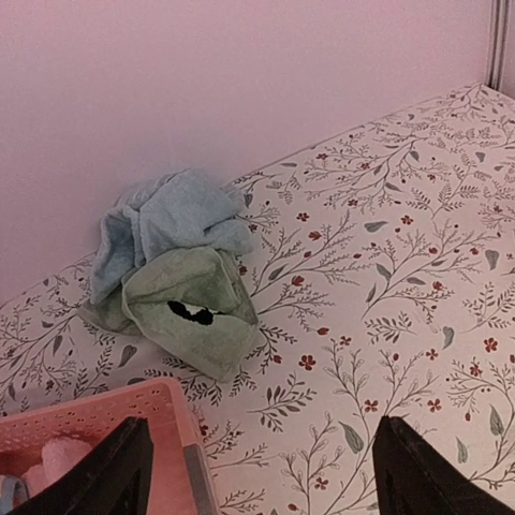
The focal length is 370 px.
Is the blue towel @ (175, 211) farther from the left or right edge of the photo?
right

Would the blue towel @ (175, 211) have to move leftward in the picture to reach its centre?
no

